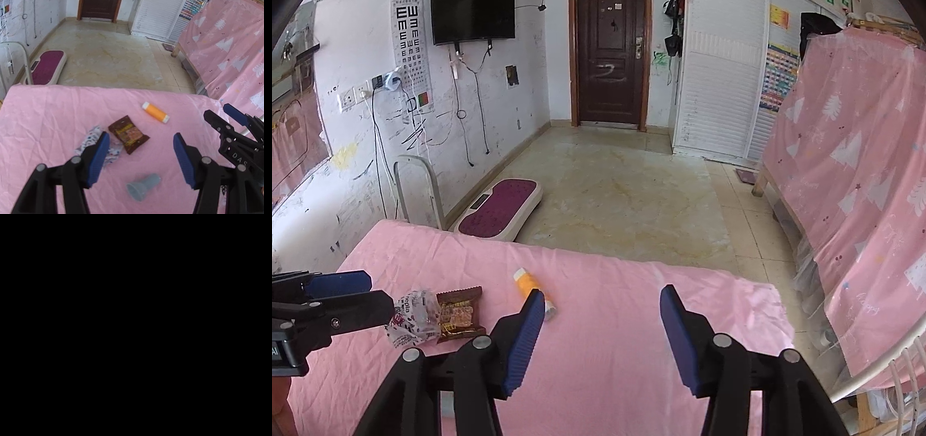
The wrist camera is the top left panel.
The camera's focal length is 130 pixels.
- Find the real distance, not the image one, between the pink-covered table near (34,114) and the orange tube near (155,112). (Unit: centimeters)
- 23 cm
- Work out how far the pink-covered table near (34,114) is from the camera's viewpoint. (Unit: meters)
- 0.19 m
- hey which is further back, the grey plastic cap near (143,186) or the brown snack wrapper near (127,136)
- the brown snack wrapper
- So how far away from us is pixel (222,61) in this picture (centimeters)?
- 111 cm
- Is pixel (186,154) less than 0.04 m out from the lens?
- no
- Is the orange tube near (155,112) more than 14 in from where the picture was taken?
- no
